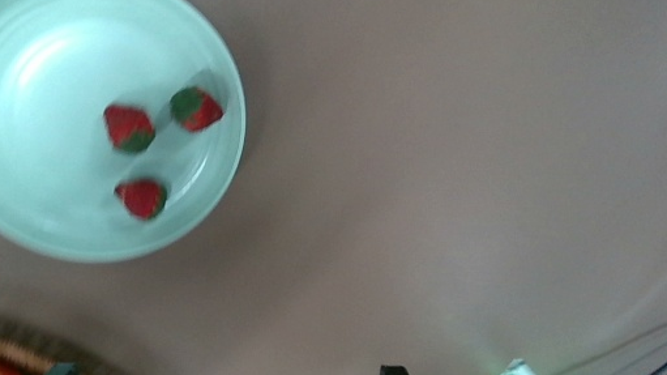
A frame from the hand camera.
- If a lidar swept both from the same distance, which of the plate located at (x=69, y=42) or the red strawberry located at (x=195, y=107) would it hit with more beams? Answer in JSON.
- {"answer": "the plate"}
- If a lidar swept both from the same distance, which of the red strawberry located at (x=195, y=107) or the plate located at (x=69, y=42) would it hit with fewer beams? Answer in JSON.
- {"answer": "the red strawberry"}
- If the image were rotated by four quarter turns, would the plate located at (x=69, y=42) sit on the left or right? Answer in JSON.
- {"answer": "left"}
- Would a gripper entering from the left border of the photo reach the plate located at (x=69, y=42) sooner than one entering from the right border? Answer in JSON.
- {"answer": "yes"}
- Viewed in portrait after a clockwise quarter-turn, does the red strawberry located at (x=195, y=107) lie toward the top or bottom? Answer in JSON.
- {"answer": "top"}
